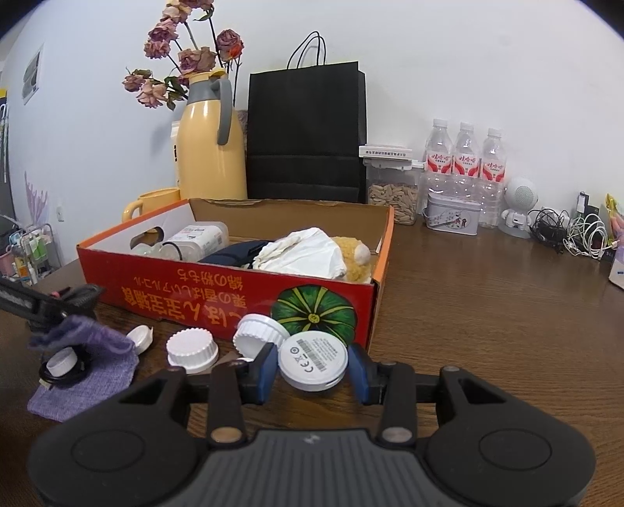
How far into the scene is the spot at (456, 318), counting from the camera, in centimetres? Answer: 25.8 centimetres
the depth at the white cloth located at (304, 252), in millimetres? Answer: 236 millimetres
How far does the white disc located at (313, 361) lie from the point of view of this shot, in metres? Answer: 0.141 metres
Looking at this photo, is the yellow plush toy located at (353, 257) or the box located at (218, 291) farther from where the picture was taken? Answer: the yellow plush toy
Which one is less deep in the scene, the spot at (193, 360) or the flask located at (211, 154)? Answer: the spot at (193, 360)
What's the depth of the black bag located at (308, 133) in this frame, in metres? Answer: 0.541 metres
